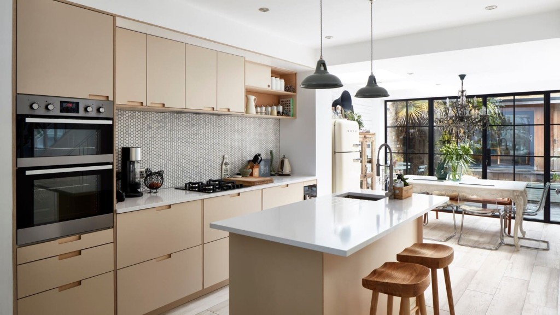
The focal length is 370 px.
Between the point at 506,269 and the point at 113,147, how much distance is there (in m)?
4.10

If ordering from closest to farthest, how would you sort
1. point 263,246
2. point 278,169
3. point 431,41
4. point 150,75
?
1. point 263,246
2. point 150,75
3. point 431,41
4. point 278,169

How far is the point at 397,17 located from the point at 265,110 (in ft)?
6.19

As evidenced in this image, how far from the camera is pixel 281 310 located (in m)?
2.13

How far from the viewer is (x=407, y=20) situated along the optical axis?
3.75 m

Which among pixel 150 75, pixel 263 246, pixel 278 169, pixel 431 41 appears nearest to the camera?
pixel 263 246

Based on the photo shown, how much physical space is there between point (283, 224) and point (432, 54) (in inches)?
120

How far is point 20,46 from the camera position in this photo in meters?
2.20

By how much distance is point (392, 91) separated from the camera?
7.57 meters

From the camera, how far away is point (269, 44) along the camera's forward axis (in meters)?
4.23

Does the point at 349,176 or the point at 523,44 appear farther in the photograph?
the point at 349,176

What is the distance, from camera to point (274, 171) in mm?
5199

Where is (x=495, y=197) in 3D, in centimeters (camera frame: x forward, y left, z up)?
(488, -281, -52)

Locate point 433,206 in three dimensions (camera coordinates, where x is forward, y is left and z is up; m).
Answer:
(2.96, -1.22, -0.39)

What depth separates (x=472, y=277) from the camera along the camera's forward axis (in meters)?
3.83

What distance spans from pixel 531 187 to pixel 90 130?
22.9ft

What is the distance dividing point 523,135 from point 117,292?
6.91 metres

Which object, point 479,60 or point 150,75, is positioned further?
point 479,60

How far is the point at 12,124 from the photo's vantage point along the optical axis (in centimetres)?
217

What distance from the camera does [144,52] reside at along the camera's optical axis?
312 centimetres

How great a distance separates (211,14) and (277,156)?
2.27m

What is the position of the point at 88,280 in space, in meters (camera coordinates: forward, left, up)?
(2.54, 1.30, -0.83)
